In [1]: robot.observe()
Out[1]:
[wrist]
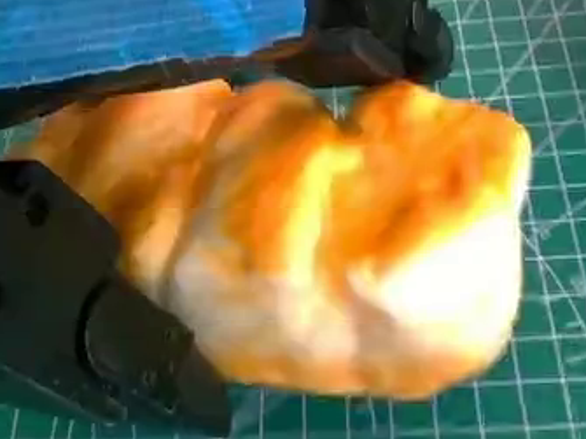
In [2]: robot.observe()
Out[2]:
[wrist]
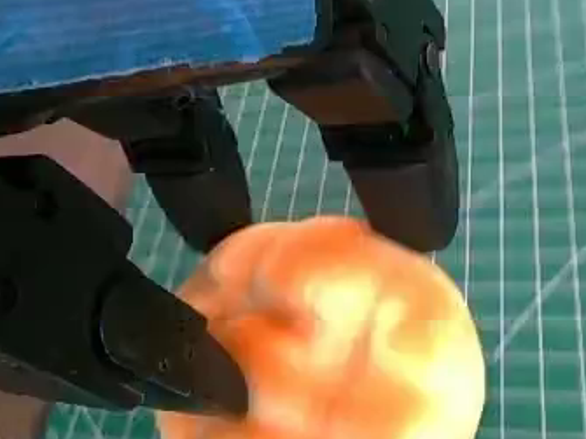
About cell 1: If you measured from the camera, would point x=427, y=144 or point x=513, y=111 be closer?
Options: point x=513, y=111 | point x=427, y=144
point x=427, y=144
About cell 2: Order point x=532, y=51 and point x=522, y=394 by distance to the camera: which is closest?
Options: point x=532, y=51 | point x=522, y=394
point x=522, y=394
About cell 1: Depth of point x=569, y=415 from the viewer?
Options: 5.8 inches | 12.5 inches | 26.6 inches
5.8 inches
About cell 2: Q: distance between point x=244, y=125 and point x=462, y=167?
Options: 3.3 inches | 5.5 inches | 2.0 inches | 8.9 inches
3.3 inches
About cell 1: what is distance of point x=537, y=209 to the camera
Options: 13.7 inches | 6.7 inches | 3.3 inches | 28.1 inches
6.7 inches
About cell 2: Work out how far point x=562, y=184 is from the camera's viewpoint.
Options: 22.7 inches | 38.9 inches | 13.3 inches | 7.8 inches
7.8 inches
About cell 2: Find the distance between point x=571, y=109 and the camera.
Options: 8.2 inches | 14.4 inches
8.2 inches
